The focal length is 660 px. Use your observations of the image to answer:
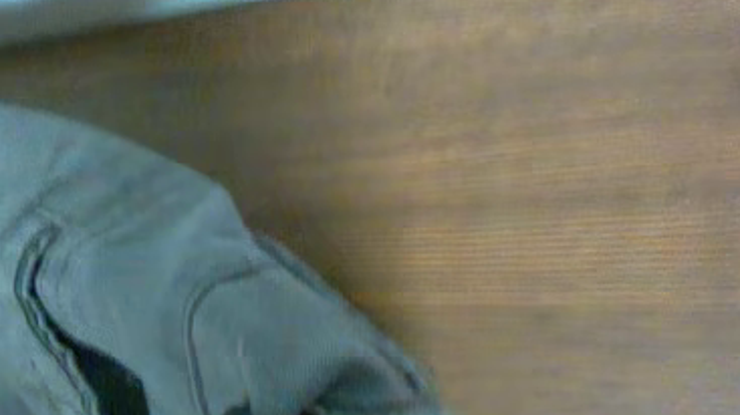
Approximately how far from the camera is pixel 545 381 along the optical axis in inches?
10.00

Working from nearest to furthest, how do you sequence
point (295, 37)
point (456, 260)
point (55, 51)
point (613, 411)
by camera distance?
point (613, 411) < point (456, 260) < point (295, 37) < point (55, 51)

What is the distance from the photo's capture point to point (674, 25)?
0.27 meters

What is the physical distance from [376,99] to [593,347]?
130 mm

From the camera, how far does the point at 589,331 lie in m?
0.25

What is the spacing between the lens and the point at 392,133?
0.28m

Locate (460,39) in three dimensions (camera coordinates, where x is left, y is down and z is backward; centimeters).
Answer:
(-3.7, -7.1, -28.4)

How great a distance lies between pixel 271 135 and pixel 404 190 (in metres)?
0.07

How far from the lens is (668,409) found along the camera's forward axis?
0.24m

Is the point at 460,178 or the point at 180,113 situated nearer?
the point at 460,178

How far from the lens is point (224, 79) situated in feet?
1.01

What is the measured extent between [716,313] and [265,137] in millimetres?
188

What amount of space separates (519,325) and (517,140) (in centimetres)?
7.3

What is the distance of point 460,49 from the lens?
283 mm

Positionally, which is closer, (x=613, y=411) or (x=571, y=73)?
(x=613, y=411)

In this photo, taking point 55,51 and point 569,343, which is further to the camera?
point 55,51

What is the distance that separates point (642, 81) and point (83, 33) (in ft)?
0.89

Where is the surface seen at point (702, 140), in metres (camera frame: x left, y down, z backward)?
(-0.118, -0.024, -0.256)

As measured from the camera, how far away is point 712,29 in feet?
0.86

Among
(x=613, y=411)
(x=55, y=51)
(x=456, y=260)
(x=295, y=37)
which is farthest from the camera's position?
(x=55, y=51)

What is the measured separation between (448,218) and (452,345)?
50 millimetres

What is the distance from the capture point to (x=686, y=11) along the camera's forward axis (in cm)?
26.5

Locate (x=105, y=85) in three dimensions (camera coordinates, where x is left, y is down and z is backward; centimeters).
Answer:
(13.8, -6.4, -32.6)
